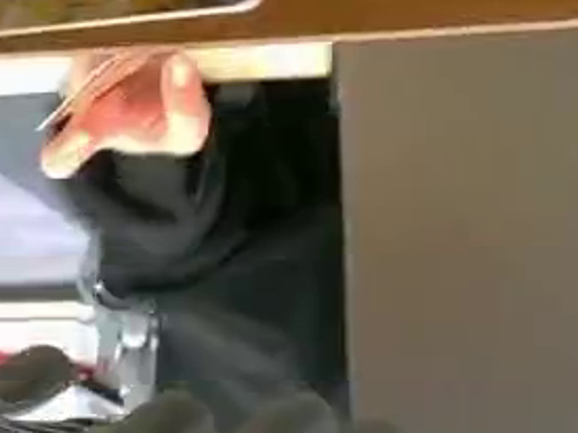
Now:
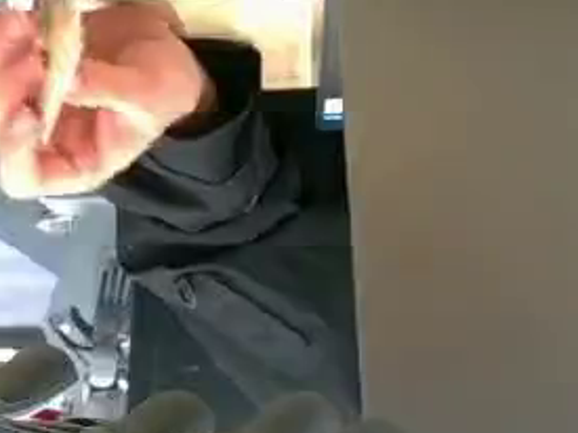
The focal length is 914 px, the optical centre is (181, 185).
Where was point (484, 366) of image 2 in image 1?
[466, 369]
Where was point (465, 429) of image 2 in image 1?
[446, 428]
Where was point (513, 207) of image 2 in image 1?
[500, 216]
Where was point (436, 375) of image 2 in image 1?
[420, 376]
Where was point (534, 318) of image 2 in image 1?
[515, 324]
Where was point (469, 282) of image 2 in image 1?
[455, 289]
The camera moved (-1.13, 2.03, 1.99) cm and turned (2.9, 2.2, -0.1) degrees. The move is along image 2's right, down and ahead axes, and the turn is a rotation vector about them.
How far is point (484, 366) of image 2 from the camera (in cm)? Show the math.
Same point in image 1: (466, 369)
Lens distortion: small
Corrected for the turn = (466, 369) rotated by (-2.9, -2.2, 0.1) degrees = (431, 416)
Parallax in x = 431 − 484 = -53 px
Pixels from centre = 431 − 181 = 250 px
Depth = (focal length × move right − pixels from centre × move ahead) ÷ parallax = (914 × (-1.13) − 250 × 1.99) ÷ (-53) = (-1032.82 − 497.5) ÷ (-53) = -1530.32 ÷ (-53) = 28.9 cm
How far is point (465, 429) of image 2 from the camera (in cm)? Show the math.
Same point in image 1: (446, 428)
Lens distortion: small
Corrected for the turn = (446, 428) rotated by (-2.9, -2.2, 0.1) degrees = (412, 476)
Parallax in x = 412 − 465 = -53 px
Pixels from centre = 412 − 181 = 231 px
Depth = (focal length × move right − pixels from centre × move ahead) ÷ parallax = (914 × (-1.13) − 231 × 1.99) ÷ (-53) = (-1032.82 − 459.69) ÷ (-53) = -1492.51 ÷ (-53) = 28.2 cm
